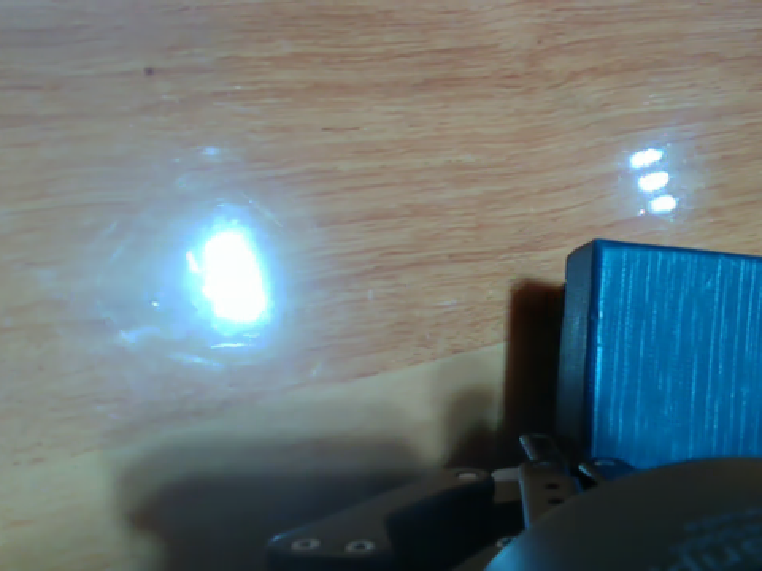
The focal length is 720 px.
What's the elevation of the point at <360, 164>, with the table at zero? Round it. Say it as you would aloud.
zero centimetres
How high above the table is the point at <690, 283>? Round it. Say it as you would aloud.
ten centimetres
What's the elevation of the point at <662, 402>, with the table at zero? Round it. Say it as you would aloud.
ten centimetres
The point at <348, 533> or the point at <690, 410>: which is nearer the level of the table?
the point at <690, 410>
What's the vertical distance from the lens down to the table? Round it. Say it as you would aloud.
twenty-six centimetres
